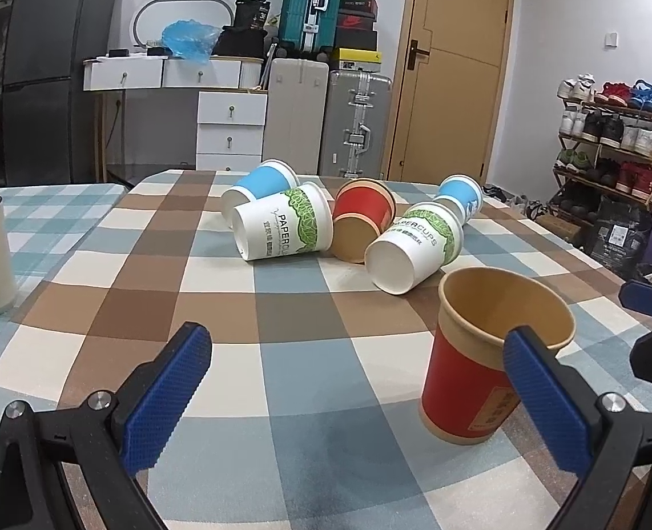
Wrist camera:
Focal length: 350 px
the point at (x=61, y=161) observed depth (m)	1.376
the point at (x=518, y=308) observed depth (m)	0.180
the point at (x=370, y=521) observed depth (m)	0.131
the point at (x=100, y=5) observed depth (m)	1.231
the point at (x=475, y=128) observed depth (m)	2.360
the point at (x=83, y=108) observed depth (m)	1.413
